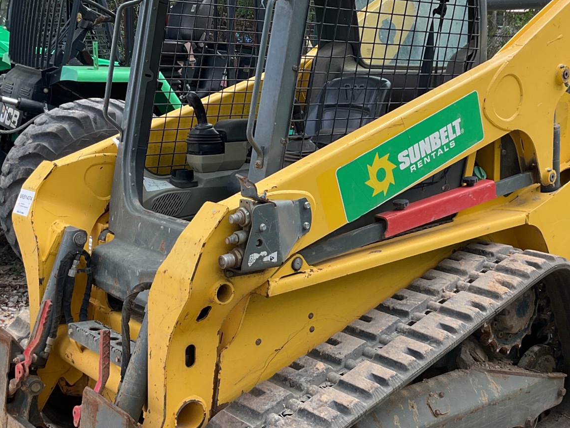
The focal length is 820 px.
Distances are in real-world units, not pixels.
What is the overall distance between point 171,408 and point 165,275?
44 cm

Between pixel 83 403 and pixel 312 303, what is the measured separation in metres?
0.88

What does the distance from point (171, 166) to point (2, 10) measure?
5.60m

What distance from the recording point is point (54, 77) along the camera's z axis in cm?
637

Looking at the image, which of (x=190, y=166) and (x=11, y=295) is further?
(x=11, y=295)

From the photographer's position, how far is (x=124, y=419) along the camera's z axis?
2.64 meters

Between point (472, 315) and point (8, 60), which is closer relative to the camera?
point (472, 315)

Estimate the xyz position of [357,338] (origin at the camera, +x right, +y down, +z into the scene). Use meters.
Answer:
(0.28, 0.47, 3.05)

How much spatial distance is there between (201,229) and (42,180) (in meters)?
1.19

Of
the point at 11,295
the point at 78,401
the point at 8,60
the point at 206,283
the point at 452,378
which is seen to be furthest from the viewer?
the point at 8,60

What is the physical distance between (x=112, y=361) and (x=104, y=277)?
0.43 metres

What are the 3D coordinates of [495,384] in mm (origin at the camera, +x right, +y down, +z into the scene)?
(890, 722, 3386)

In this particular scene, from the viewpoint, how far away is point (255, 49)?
408cm

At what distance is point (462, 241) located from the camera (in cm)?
341

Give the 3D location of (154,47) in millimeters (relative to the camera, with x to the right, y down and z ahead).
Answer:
(-555, -712, 3563)

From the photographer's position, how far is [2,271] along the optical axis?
21.4 ft

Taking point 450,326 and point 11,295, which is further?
point 11,295

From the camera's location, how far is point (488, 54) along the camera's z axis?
12.5ft

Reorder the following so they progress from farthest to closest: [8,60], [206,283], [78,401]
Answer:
[8,60] > [78,401] > [206,283]

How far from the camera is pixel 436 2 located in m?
3.47

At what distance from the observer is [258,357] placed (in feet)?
9.49

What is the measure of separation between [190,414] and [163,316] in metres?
0.38

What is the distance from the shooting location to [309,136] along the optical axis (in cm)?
317
